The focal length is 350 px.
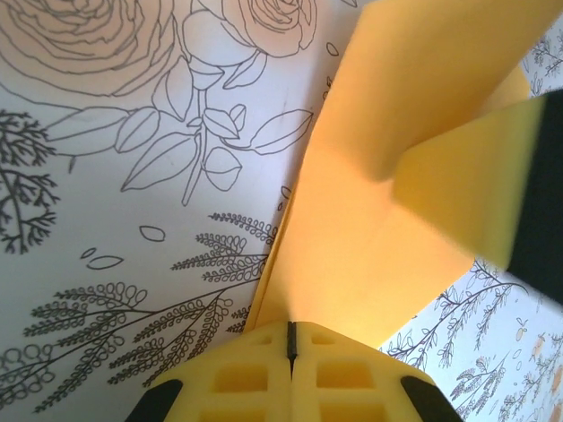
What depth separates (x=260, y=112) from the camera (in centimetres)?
8.3

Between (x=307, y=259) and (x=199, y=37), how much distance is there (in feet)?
0.198

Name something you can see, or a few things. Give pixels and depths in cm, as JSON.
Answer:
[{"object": "floral table", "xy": [129, 175], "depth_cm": 6.8}]

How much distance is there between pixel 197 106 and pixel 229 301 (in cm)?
4.6

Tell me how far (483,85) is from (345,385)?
122 mm

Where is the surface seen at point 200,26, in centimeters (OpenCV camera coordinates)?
(-1.7, -3.8, 7.2)

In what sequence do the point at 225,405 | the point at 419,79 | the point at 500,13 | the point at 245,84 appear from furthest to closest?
the point at 500,13
the point at 419,79
the point at 245,84
the point at 225,405

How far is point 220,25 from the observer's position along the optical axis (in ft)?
0.244

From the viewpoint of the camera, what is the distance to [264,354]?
72 millimetres

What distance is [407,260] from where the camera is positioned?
0.402ft

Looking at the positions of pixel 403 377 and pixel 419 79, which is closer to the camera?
pixel 403 377

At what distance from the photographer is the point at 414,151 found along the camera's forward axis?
9.4 cm

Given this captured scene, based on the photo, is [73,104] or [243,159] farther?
[243,159]

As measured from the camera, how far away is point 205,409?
0.057 metres

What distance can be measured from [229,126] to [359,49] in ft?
0.148

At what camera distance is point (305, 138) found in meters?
0.092

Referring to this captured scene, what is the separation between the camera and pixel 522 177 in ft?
0.218

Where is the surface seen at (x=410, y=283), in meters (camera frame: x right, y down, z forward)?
(0.047, 0.026, 0.126)
